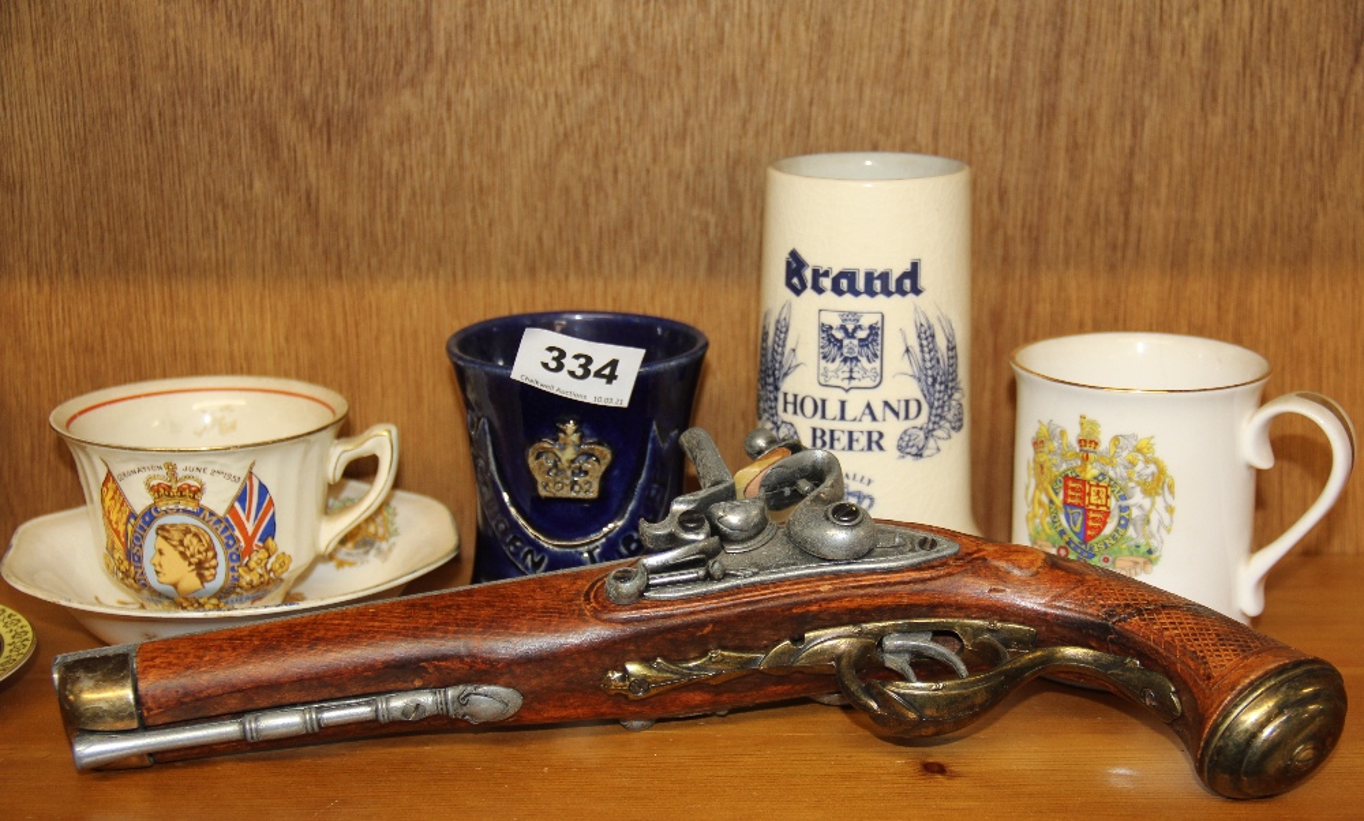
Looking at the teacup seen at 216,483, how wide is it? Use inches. 4.0 in
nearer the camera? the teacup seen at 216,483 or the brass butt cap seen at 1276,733 the brass butt cap
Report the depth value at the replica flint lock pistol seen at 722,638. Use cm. 60.0 cm
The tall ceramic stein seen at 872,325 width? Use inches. 2.7 in
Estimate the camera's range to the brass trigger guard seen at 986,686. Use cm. 59.3 cm
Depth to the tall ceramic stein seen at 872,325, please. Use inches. 27.1 in
